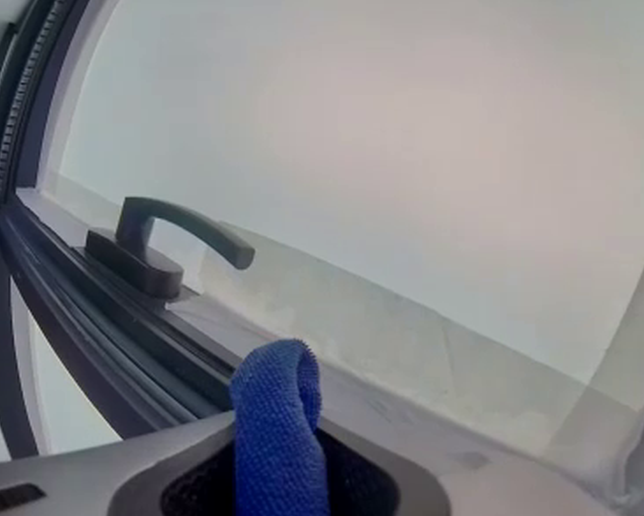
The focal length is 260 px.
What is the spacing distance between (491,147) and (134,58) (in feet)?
1.195

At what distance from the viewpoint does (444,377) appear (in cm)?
13.2

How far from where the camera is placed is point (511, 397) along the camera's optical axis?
11.9 cm

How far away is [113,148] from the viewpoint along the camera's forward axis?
0.233 metres

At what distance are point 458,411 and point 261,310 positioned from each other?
0.135m

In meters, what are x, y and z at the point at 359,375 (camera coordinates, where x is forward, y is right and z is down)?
(0.148, 0.024, 0.069)

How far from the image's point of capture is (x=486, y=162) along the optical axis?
12.6cm

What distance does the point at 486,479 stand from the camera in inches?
3.67

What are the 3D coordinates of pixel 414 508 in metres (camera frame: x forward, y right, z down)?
(0.047, 0.024, 0.058)

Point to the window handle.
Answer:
(138, 222)

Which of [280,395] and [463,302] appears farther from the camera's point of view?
[463,302]

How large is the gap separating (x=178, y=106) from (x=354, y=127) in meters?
0.160

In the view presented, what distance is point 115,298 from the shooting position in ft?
0.462

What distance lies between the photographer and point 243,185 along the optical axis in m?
0.173

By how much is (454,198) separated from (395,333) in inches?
3.07

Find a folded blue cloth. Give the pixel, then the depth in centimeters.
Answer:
[278,407], 6.9 centimeters

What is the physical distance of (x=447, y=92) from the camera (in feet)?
0.432

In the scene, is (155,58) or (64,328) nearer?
(64,328)

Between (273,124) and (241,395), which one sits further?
(273,124)
